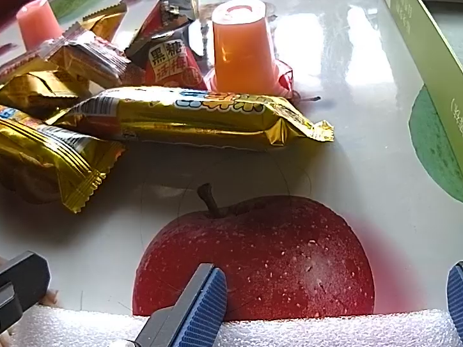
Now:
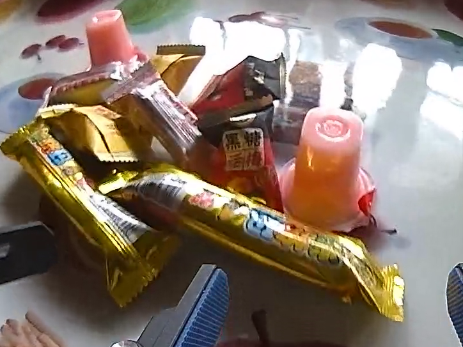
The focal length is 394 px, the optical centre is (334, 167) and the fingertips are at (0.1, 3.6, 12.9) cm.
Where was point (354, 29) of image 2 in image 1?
out of view
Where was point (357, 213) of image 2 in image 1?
[278, 86]
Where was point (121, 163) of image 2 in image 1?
[63, 99]
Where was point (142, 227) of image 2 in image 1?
[86, 138]
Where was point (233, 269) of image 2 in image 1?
[175, 158]
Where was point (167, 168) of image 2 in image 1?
[104, 91]
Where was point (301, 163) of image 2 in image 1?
[218, 57]
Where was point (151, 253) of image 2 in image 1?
[98, 160]
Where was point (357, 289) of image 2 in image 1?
[283, 124]
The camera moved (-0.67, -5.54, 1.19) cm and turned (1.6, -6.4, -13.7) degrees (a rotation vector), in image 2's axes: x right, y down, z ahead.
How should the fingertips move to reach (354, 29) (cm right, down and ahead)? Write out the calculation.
Match in image 1: out of view, so can't triangulate
Estimated depth: about 30.3 cm
Right of the camera: about 1.7 cm
Down from the camera: about -11.1 cm
From the fingertips = (right, down, depth) - fingertips = (1.7, -11.1, 30.3) - (0.1, 3.6, 12.9) = (1.6, -14.7, 17.4) cm
Is that point where the fingertips would close? no
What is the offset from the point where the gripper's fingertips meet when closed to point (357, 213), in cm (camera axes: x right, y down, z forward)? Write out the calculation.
Match in image 1: (278, 86)
Lens distortion: small
With the camera's turn undone = (278, 86) rotated by (-1.6, 6.4, 13.7) degrees = (341, 92)
Disparity in y = 92 - 213 = -121 px
Pixels from centre = 92 - 167 = -75 px
Depth = (focal length * move down - pixels from centre * move ahead) / disparity = (394 * (-5.54) - (-75) * 1.19) / (-121) = (-2182.76 - (-89.25)) / (-121) = -2093.51 / (-121) = 17.3 cm
Right of the camera = (x - centre x) * depth / focal length = (357 - 334) * 17.3 / 394 = 1.0 cm
Down from the camera = (y - centre y) * depth / focal length = (213 - 167) * 17.3 / 394 = 2.0 cm
From the fingertips = (right, down, depth) - fingertips = (1.0, 2.0, 17.3) - (0.1, 3.6, 12.9) = (0.9, -1.6, 4.4) cm
Is that point where the fingertips would close? no
